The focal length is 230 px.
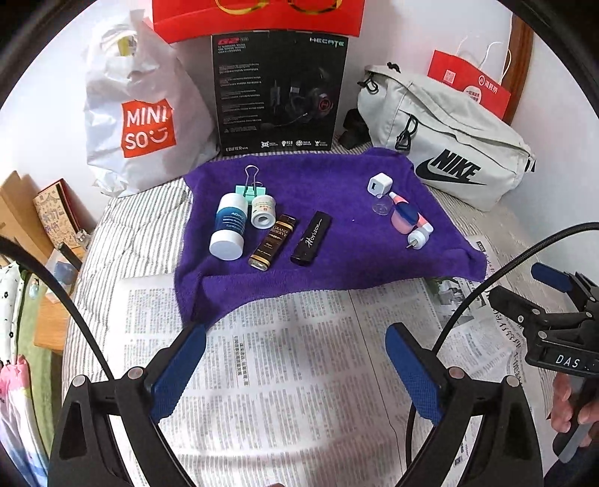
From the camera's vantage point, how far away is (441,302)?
23.3 cm

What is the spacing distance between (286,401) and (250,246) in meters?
0.169

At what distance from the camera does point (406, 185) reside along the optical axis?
335 mm

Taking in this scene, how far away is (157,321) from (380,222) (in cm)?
29.9

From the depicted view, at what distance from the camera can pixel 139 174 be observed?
0.944 feet

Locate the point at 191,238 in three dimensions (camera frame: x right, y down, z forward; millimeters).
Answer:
(-109, -23, 223)

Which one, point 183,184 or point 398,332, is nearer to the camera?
point 398,332

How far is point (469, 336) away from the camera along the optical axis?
0.205 metres

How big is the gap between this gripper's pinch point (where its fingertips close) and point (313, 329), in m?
0.089

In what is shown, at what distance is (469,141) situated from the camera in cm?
27.9

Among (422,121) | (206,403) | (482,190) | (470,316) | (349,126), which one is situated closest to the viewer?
(206,403)

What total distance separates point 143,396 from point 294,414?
0.481 feet

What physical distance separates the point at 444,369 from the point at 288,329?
0.160 meters

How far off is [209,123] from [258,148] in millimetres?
105

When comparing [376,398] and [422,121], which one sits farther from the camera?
[422,121]

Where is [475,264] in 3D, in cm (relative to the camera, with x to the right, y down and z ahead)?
(24.0, 0.6, 23.8)

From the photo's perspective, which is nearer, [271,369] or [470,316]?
[271,369]

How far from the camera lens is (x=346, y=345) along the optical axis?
20.4 cm

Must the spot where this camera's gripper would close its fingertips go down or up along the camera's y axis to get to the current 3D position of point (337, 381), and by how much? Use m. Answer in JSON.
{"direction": "down", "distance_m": 0.074}

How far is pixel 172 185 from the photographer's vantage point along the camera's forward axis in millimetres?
335

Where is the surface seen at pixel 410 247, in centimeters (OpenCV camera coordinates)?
(14.8, -1.6, 27.0)

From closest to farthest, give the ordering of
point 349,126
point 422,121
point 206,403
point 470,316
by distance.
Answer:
point 206,403 → point 470,316 → point 422,121 → point 349,126

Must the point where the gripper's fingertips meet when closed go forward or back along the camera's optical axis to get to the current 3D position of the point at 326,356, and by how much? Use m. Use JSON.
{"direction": "forward", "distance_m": 0.067}

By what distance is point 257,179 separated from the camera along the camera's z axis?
1.069 feet

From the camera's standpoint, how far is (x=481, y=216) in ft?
1.129

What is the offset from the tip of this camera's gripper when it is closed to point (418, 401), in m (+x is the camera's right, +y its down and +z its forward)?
(0.048, 0.020, -0.063)

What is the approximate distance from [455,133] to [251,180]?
1.189 ft
